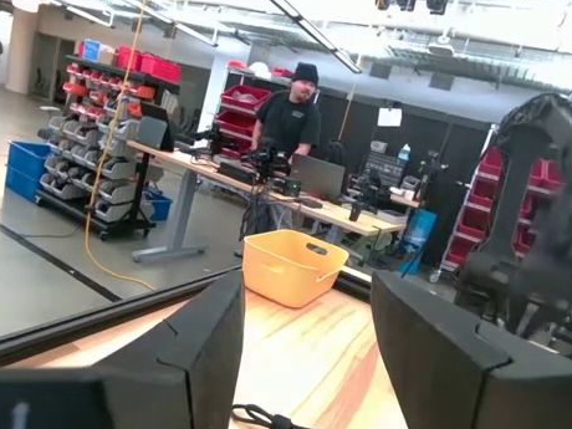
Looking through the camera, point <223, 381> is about 8 centimetres away.
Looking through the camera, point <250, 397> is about 41 centimetres away.
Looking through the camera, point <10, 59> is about 510 centimetres away.
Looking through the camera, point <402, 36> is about 476 centimetres away.
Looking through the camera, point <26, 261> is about 231 centimetres away.
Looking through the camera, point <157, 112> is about 276 centimetres away.
